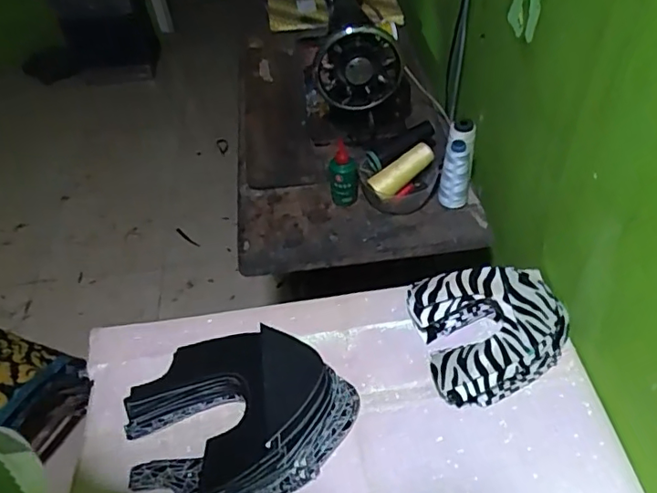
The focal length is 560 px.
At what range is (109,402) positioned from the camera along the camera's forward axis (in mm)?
704

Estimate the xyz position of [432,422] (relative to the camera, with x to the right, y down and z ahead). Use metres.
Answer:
(0.123, 0.208, 0.656)

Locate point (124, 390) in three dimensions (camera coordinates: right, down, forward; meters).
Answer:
(-0.250, 0.177, 0.705)

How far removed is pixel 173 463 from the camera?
2.044ft

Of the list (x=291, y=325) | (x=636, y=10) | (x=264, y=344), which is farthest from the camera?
(x=291, y=325)

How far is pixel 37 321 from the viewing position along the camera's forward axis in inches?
72.40

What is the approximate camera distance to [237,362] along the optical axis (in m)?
0.673

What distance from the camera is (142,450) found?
66.2cm

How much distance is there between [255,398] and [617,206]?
46.5cm

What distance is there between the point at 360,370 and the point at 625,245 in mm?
343

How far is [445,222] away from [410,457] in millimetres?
394

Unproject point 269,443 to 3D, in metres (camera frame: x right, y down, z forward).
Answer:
(-0.060, 0.202, 0.580)

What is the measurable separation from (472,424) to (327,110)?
0.640 meters

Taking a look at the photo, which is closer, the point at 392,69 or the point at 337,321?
the point at 337,321

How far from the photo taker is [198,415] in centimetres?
68.1

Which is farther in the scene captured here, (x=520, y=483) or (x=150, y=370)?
(x=150, y=370)

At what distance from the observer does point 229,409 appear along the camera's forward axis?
2.240 feet

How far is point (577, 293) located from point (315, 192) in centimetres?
43.7

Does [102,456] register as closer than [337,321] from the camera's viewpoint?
Yes

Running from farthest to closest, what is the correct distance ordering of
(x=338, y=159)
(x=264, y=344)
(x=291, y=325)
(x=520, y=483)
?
(x=338, y=159) → (x=291, y=325) → (x=264, y=344) → (x=520, y=483)

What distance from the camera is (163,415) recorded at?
0.673 metres

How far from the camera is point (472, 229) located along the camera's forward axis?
0.851 metres

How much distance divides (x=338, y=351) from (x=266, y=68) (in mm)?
726
